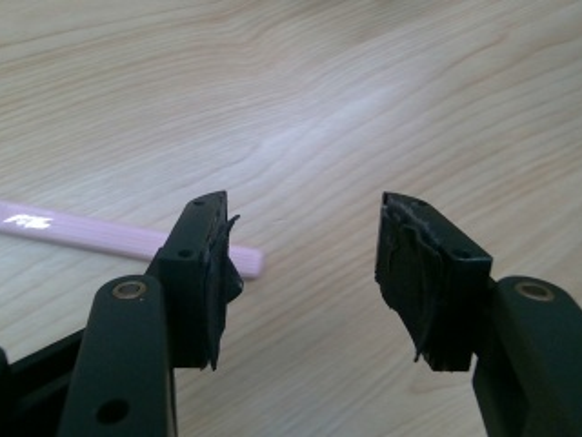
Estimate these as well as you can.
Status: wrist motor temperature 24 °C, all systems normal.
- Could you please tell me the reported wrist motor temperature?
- The wrist motor temperature is 24 °C.
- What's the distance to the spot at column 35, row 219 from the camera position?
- It's roughly 0.151 m from the lens.
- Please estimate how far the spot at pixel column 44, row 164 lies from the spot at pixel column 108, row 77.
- Best guess: 0.047 m.
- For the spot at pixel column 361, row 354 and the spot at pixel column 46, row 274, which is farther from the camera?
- The spot at pixel column 361, row 354, by depth.
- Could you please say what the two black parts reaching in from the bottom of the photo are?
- Robot gripper fingers
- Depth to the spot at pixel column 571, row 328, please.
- I'd say 0.063 m.
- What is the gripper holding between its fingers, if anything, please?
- Nothing
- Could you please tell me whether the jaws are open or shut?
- Open
